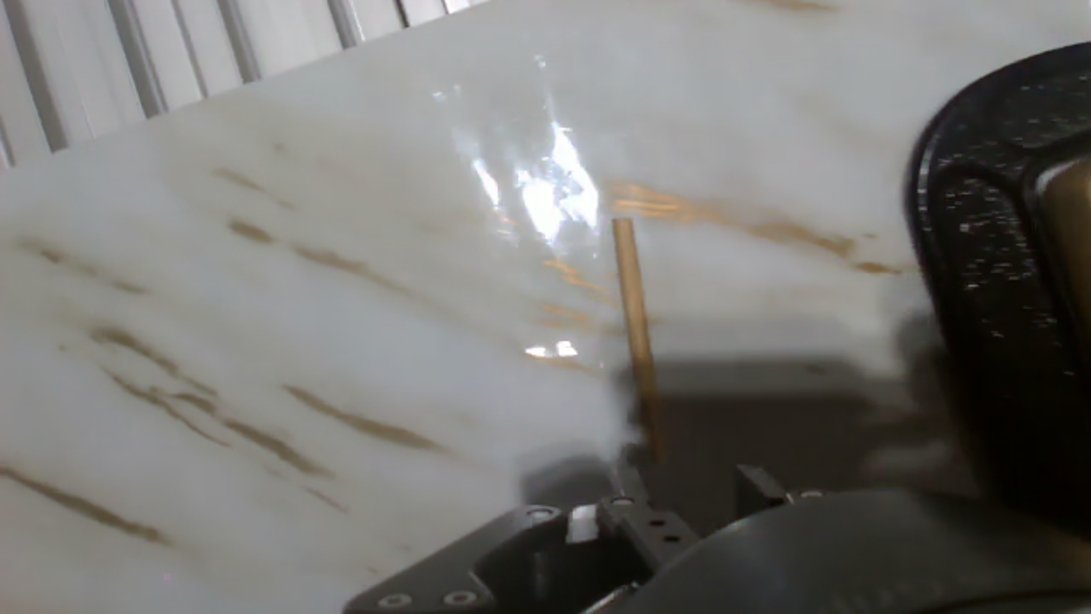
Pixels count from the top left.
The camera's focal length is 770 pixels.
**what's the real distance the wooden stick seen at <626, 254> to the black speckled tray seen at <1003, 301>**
Around 14.8 centimetres

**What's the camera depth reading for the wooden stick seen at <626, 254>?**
Around 31.8 centimetres

